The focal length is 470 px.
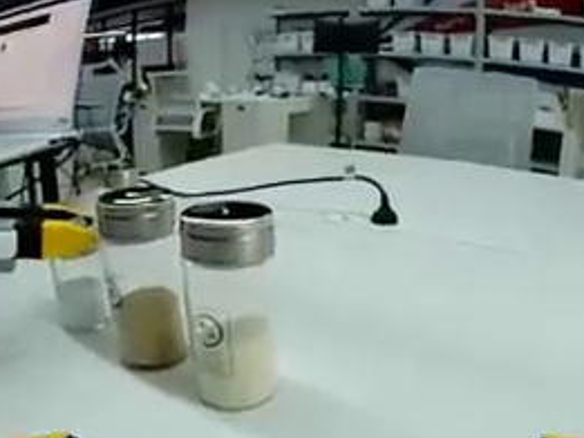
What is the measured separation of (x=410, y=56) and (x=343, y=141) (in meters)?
1.36

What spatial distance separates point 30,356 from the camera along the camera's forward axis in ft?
1.07

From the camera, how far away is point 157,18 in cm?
582.0

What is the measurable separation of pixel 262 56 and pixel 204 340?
591.7 cm

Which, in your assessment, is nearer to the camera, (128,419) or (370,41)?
(128,419)

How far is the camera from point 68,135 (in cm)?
68.7

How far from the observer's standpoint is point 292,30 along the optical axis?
5.59m

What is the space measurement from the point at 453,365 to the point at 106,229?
0.27 meters

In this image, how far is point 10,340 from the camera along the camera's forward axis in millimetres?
346

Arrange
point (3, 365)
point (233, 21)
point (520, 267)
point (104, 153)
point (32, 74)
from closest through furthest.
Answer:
point (3, 365)
point (520, 267)
point (32, 74)
point (104, 153)
point (233, 21)

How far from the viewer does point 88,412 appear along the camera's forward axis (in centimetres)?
27.2

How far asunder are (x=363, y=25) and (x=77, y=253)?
4090 mm

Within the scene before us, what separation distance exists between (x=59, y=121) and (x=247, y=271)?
0.60 m

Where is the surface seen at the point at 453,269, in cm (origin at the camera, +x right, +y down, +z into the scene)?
(17.9, 5.6, 50.2)

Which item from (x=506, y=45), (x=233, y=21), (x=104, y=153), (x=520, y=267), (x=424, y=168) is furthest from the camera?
(x=233, y=21)

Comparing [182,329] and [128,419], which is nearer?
[128,419]

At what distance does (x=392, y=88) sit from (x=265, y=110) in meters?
2.16

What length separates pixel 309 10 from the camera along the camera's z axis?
5446mm

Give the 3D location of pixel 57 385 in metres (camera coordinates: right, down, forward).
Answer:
(-0.171, 0.119, 0.296)

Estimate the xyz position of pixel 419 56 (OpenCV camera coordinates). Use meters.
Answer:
(1.438, -1.856, 5.018)

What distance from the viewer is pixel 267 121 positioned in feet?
12.62

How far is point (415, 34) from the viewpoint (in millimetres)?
4996
